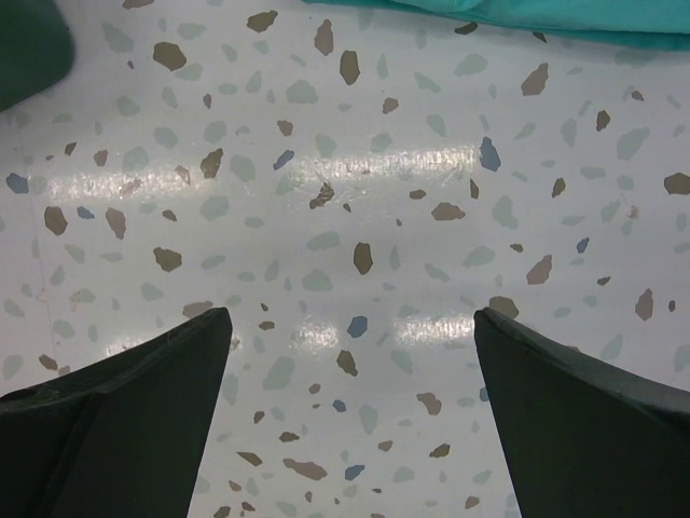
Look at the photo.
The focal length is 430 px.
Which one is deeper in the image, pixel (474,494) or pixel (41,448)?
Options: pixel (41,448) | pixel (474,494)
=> pixel (474,494)
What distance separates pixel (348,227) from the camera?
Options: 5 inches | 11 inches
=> 11 inches
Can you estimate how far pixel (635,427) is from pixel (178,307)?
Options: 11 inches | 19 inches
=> 11 inches
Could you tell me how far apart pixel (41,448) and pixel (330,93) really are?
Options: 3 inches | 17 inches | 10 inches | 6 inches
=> 10 inches
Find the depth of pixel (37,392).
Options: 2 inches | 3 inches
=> 3 inches
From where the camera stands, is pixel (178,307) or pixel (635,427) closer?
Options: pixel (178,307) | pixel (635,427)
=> pixel (635,427)
